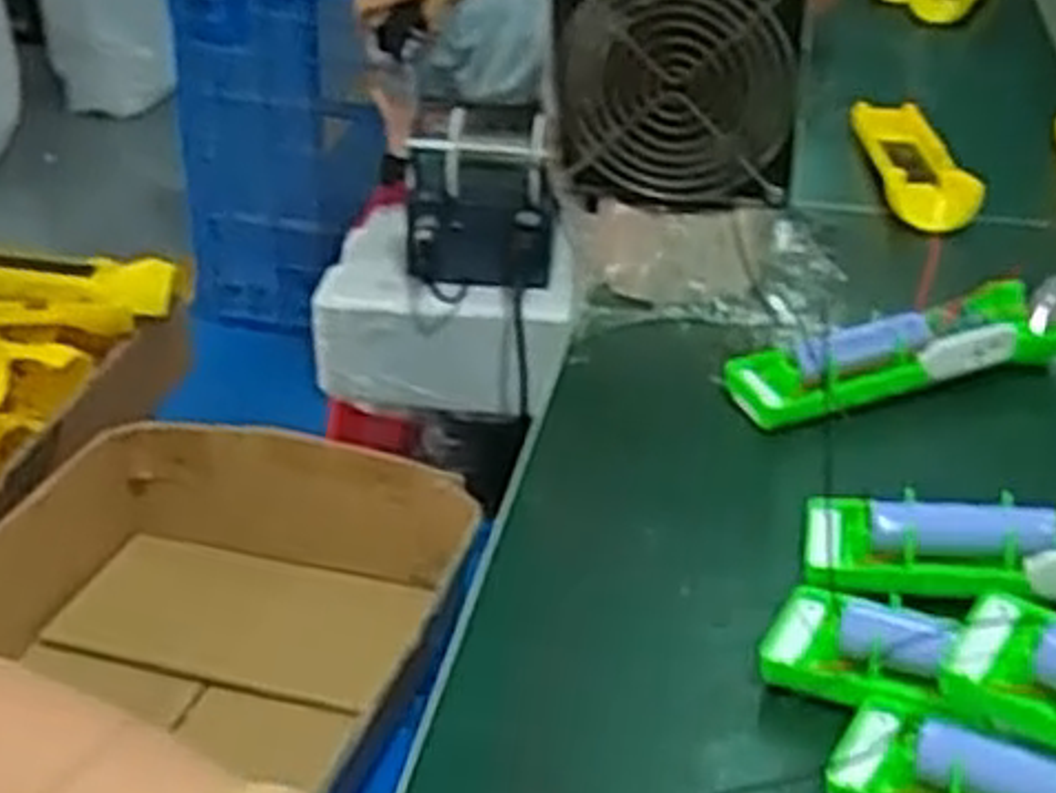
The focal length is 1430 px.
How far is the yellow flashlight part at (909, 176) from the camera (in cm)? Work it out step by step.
Edges: (854, 102), (963, 229)
Physical span ≈ 10.2 cm
Apparent span = sqrt((963 - 854)^2 + (229 - 102)^2) = 167 px
Depth = focal length * physical span / apparent span = 1430 * 10.2 / 167 = 87.3 cm
